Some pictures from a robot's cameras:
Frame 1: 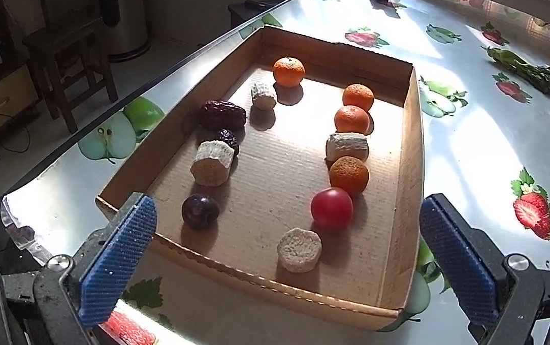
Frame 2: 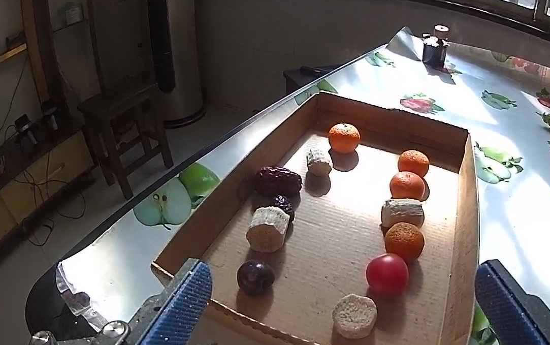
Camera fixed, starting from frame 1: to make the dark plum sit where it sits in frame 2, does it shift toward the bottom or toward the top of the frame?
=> toward the bottom
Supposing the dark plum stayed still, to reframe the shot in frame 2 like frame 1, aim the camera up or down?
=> down
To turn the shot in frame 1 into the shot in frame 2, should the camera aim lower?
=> no
